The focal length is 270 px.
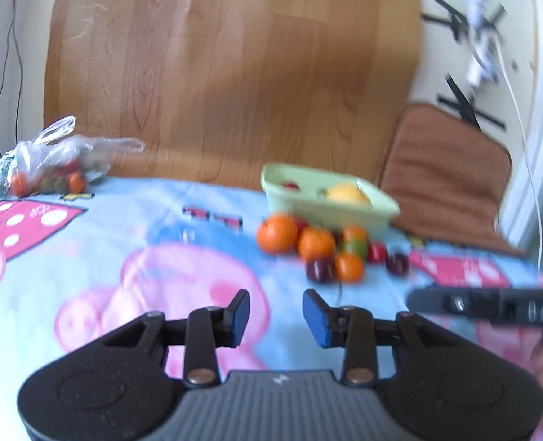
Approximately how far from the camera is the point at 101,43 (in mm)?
349

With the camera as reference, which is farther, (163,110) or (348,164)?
(348,164)

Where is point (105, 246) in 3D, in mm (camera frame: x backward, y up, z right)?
(-220, -23, -159)

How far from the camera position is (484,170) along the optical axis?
1.469 feet

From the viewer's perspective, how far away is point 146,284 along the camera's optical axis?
0.188m

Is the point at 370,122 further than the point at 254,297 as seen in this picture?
Yes

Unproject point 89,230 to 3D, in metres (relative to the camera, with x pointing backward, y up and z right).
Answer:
(-0.239, -0.008, -0.194)

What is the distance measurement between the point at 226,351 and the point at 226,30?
0.446 metres

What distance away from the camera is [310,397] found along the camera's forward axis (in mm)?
48

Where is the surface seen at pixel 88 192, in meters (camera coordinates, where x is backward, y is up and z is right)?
(-0.330, 0.045, -0.272)

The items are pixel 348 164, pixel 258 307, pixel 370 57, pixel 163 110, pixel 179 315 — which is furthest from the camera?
pixel 348 164

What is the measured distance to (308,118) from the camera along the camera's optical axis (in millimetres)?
434

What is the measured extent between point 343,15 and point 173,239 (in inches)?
16.73

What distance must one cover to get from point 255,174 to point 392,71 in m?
0.305

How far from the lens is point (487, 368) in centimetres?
4.5

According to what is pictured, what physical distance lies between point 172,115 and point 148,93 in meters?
0.067

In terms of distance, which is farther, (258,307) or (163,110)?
(163,110)

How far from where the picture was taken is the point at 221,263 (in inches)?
9.14

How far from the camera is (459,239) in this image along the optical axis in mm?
359

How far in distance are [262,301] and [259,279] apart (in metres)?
0.028

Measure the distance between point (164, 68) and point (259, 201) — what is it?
292mm

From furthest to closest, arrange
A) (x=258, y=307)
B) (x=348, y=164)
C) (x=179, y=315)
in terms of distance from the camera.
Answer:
(x=348, y=164) > (x=258, y=307) > (x=179, y=315)

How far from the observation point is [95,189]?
1.122 ft
